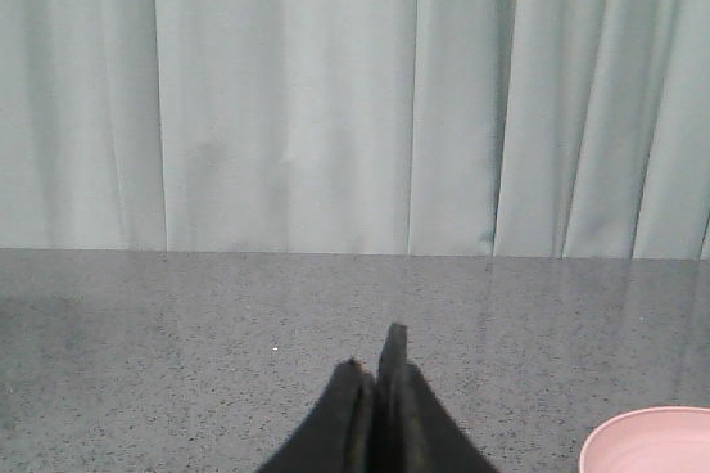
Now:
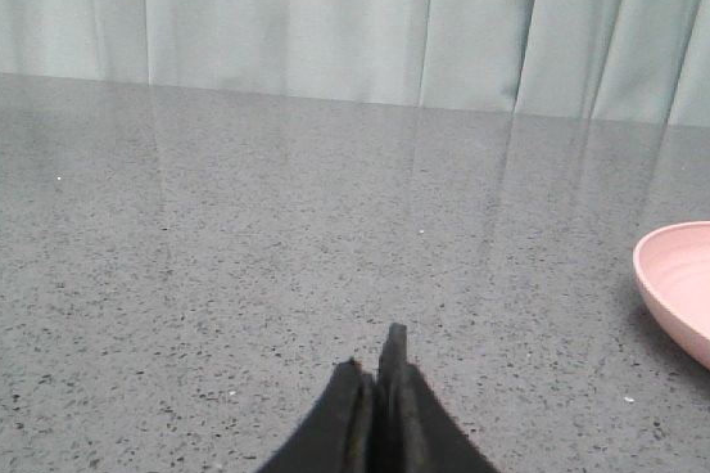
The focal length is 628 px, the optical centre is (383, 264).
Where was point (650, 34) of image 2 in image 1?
[607, 184]
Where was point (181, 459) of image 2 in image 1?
out of view
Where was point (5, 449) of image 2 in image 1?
out of view
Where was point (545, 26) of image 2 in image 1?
[513, 184]
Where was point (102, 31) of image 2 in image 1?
[125, 208]
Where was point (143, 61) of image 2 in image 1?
[161, 230]
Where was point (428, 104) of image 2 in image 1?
[415, 252]
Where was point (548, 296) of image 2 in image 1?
out of view
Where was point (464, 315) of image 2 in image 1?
out of view
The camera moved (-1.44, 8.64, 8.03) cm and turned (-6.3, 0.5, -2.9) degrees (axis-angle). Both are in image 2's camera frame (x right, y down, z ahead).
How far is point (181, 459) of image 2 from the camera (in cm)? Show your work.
Match in image 1: out of view, so can't triangulate
Depth by eye ≈ 21.2 cm
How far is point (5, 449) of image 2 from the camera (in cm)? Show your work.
Match in image 1: out of view, so can't triangulate
Depth by eye ≈ 21.0 cm
